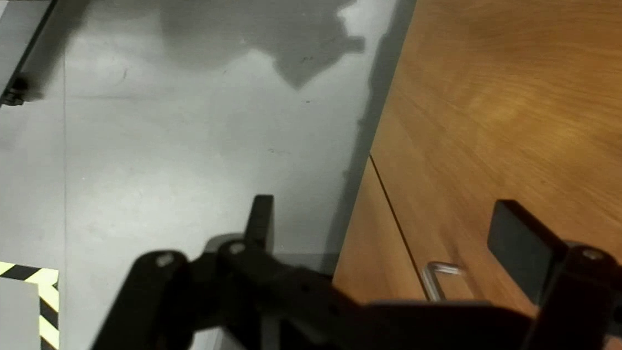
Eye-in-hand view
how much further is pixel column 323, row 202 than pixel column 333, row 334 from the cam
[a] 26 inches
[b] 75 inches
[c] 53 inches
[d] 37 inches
d

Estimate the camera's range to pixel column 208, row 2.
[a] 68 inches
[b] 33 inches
b

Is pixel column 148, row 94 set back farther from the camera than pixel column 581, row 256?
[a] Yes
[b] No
a

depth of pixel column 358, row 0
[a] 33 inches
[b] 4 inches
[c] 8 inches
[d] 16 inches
a

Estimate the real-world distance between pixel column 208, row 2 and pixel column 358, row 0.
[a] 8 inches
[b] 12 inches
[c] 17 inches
b

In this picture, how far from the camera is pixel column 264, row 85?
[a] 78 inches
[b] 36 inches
b

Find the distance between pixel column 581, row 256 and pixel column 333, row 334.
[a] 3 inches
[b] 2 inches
a

